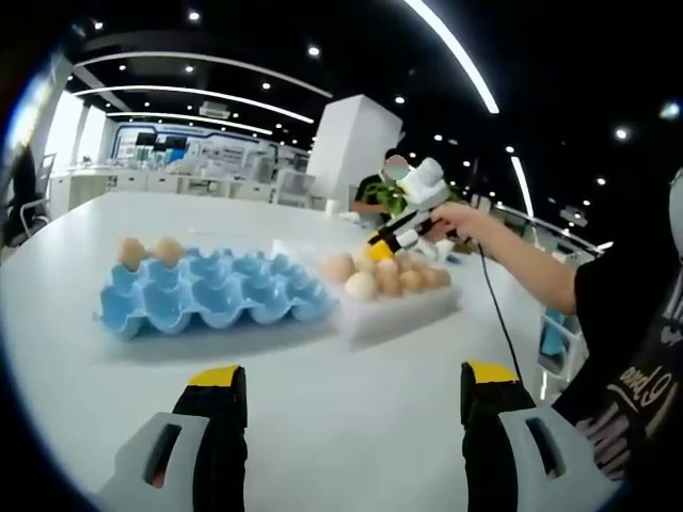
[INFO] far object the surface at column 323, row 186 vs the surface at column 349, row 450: the surface at column 323, row 186
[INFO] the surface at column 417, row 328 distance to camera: 11 inches
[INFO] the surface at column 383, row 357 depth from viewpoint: 8 inches
